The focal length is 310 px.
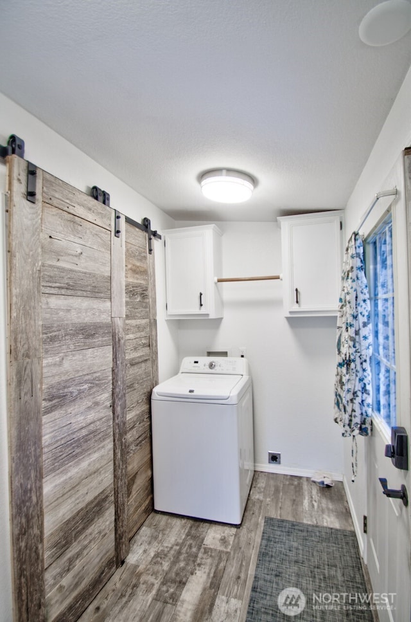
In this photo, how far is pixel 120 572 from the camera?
1.80 m

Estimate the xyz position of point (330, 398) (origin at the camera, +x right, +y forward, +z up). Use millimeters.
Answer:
(1103, 2730, -771)

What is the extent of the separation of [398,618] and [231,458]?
1.18m

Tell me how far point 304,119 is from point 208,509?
8.02 ft

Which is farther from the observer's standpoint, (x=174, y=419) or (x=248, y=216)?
(x=248, y=216)

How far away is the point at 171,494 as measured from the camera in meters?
2.29

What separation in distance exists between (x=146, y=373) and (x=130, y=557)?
3.72ft

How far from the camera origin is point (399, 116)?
1.15 m

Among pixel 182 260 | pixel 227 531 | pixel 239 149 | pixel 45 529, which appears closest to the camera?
pixel 45 529

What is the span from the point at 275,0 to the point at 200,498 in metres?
2.60

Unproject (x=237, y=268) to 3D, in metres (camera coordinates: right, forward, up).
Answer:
(0.31, 2.97, 0.41)

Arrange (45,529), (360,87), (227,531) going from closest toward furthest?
(360,87) < (45,529) < (227,531)

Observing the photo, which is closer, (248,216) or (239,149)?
(239,149)

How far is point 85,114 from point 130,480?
6.91 feet

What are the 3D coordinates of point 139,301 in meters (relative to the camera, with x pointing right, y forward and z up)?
(-0.49, 2.26, 0.07)

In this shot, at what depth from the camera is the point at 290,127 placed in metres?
1.41

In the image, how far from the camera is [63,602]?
56.2 inches

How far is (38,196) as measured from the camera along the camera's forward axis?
4.43ft

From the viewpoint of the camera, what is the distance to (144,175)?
6.50 ft

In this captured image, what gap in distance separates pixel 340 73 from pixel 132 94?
2.52ft

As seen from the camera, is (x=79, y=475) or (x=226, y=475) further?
(x=226, y=475)

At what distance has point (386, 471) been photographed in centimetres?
128

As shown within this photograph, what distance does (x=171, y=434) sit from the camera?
7.48 feet
